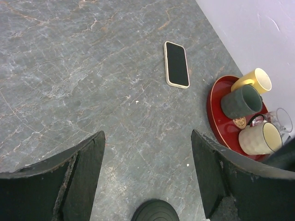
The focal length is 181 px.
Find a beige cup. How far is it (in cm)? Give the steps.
Location: (258, 138)
Endpoints: (240, 145), (280, 133)
Size in the image = sqrt((280 - 240)^2 + (145 - 133)^2) = 42 px
Physical size: about 11.7 cm
Distance from the camera = focal length * physical size / size in the image = 181 * 11.7 / 42 = 50.4 cm
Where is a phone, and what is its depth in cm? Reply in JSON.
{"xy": [177, 64], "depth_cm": 54.3}
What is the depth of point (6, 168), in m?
0.288
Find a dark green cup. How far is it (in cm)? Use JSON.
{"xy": [242, 101], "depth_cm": 50.8}
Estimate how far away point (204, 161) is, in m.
0.111
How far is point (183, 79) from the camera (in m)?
0.531
